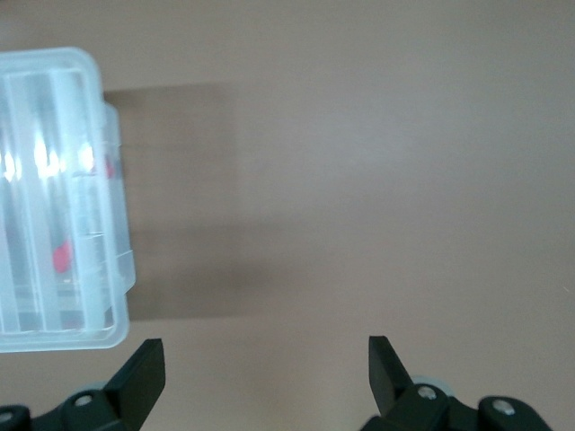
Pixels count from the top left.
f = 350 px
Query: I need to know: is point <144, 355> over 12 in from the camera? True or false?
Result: False
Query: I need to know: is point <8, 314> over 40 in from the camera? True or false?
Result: False
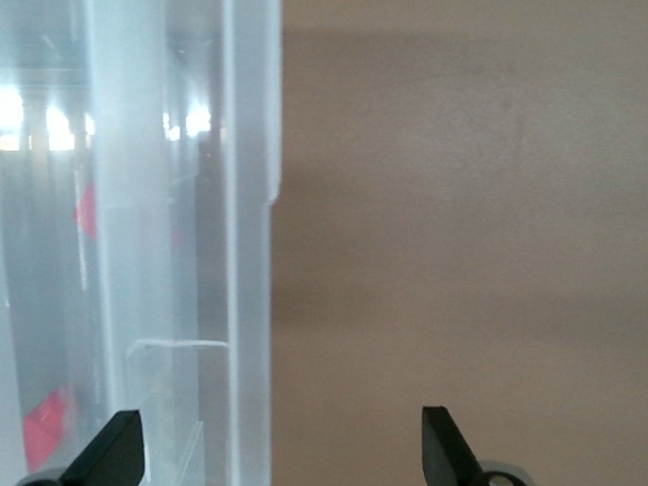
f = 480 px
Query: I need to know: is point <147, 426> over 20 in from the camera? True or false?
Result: False
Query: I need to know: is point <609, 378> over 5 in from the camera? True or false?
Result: True
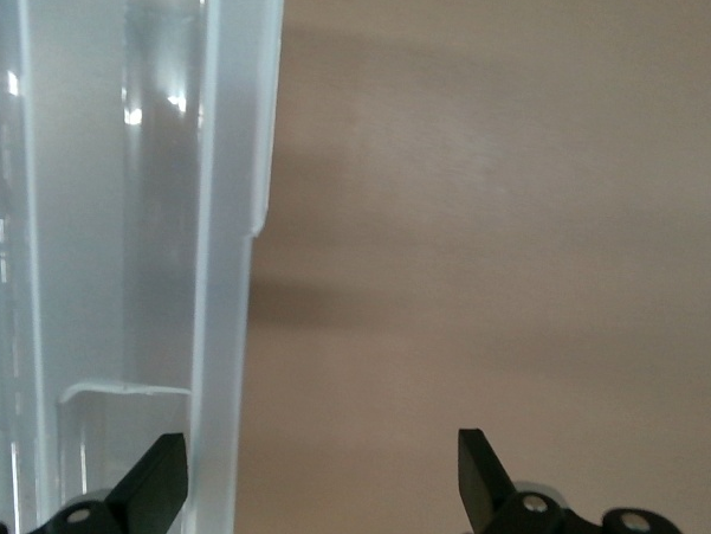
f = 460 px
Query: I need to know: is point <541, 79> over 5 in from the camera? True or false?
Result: True
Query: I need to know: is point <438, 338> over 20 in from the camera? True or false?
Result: False
